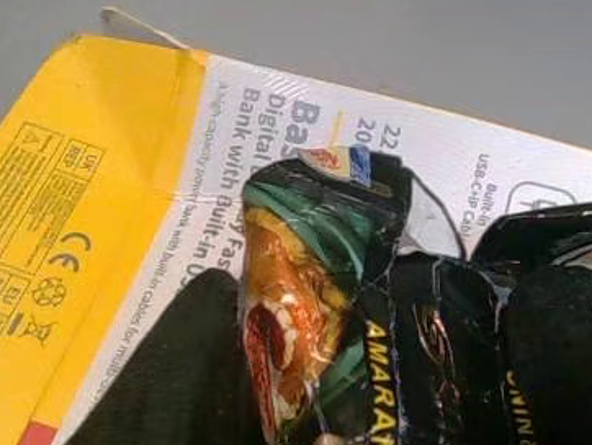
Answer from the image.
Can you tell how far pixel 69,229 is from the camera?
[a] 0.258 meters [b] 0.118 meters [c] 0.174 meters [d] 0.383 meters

[b] 0.118 meters

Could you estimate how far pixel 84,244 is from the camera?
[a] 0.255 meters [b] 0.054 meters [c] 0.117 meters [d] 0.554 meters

[c] 0.117 meters

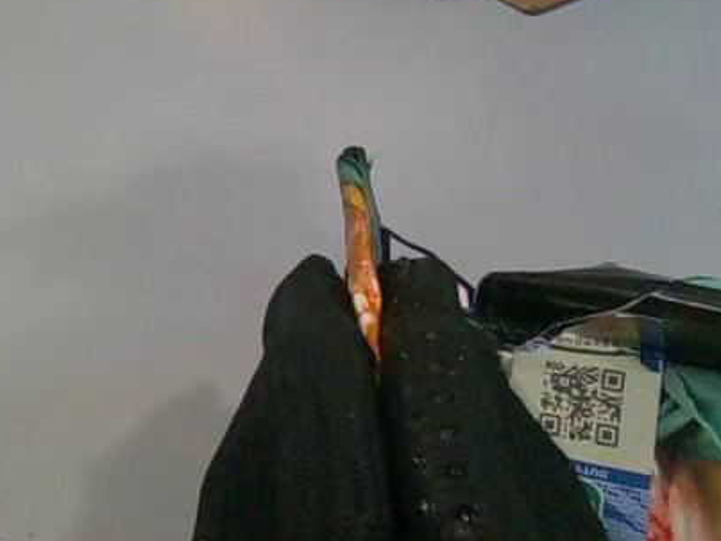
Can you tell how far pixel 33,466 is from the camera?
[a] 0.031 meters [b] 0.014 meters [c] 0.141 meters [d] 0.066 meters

[c] 0.141 meters

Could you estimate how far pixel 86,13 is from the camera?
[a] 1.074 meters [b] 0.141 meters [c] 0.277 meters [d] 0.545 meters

[c] 0.277 meters

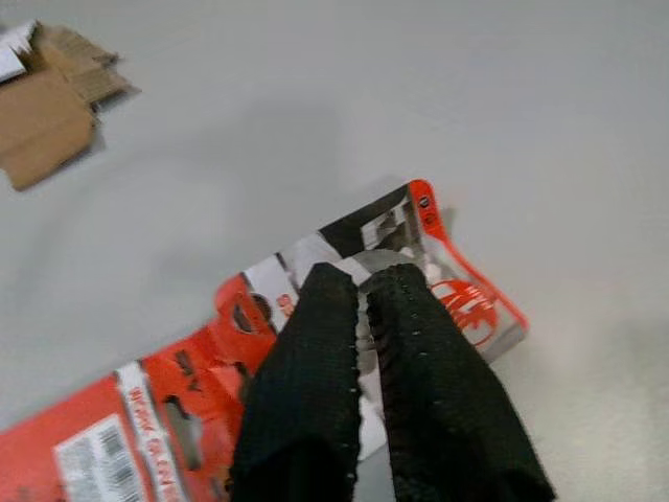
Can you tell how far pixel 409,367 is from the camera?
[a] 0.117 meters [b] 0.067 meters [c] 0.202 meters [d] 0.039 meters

[b] 0.067 meters

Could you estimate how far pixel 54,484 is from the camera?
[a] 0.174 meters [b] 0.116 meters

[b] 0.116 meters

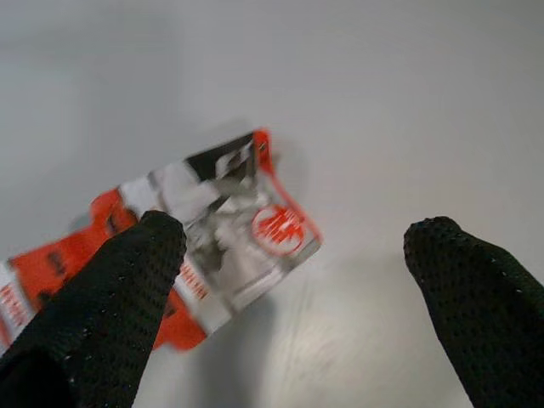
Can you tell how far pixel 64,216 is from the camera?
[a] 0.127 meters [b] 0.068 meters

[a] 0.127 meters

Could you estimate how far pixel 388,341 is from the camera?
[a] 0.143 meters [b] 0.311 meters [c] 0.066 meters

[a] 0.143 meters

